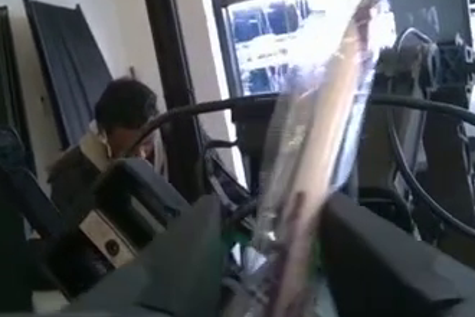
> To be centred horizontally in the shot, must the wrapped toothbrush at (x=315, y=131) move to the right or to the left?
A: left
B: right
A
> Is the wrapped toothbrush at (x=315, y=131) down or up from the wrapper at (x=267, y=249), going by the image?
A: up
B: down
A
